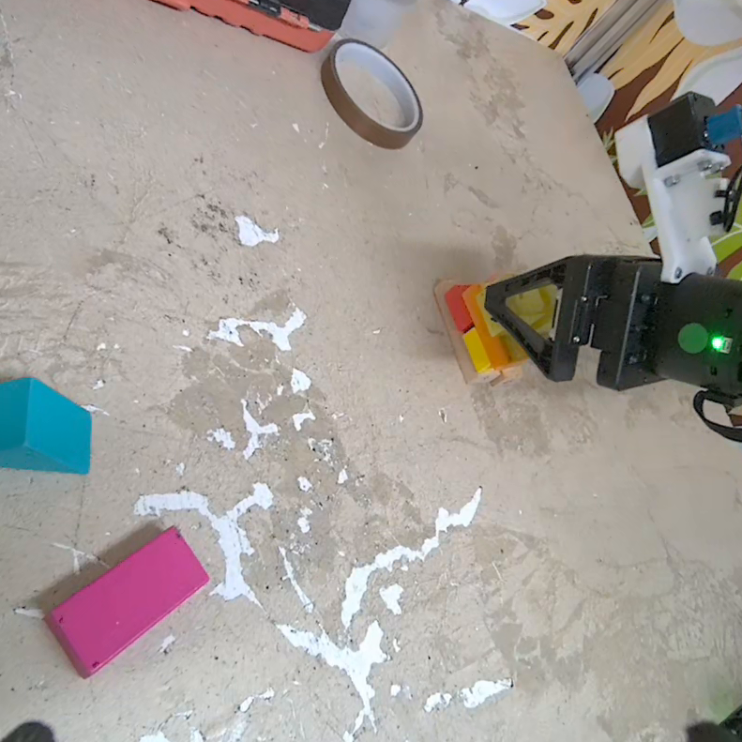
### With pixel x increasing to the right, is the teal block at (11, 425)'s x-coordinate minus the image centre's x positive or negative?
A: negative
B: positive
A

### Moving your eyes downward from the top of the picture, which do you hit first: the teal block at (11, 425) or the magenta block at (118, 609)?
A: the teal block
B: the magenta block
A

